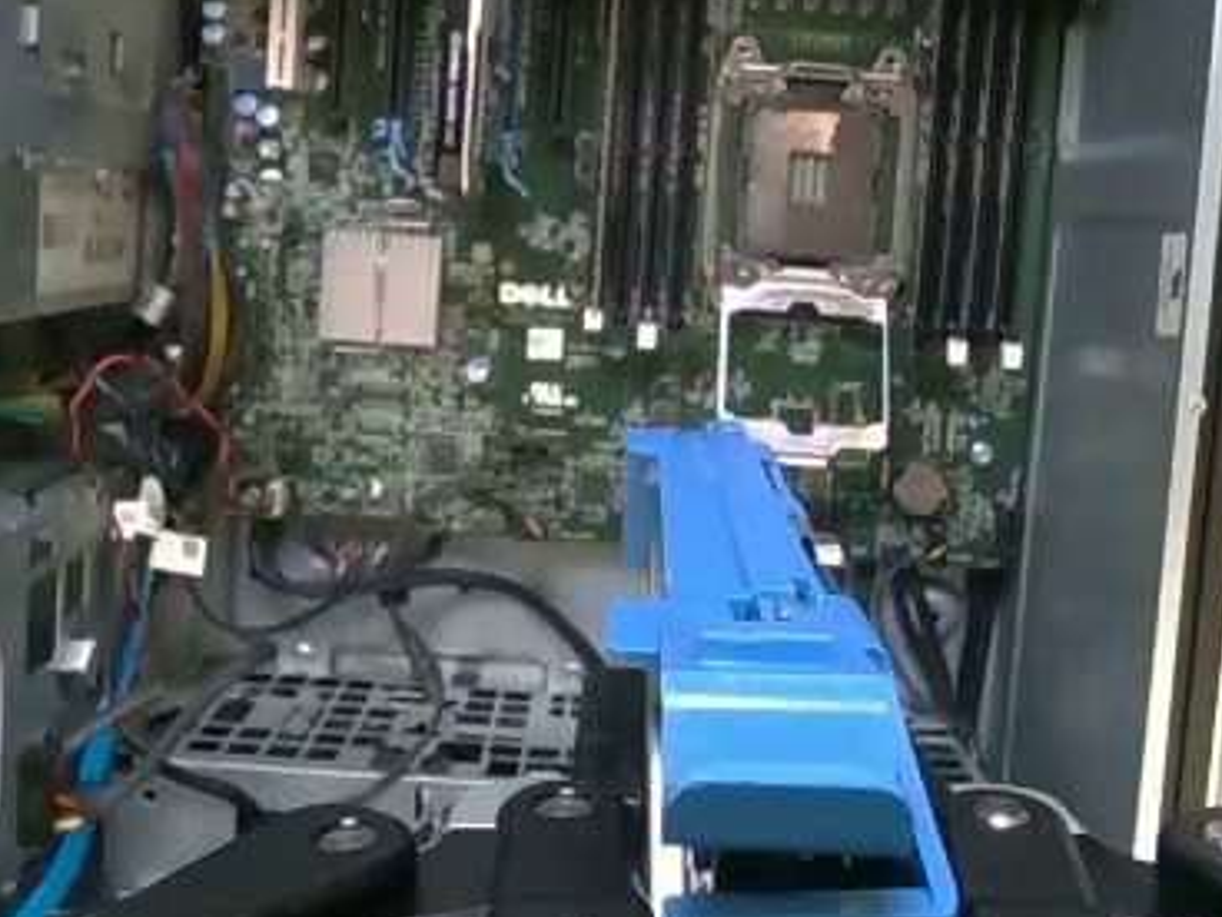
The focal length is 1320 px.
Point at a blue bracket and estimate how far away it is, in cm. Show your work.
Position in the image: (785, 752)
Edge pixels: (660, 769), (906, 726)
Size in the image = sqrt((906 - 660)^2 + (769 - 726)^2) = 250 px
True size ≈ 2.1 cm
Depth = focal length * true size / size in the image = 1320 * 2.1 / 250 = 11.1 cm
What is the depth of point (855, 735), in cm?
10.8
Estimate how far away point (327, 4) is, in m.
0.49
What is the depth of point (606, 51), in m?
0.49
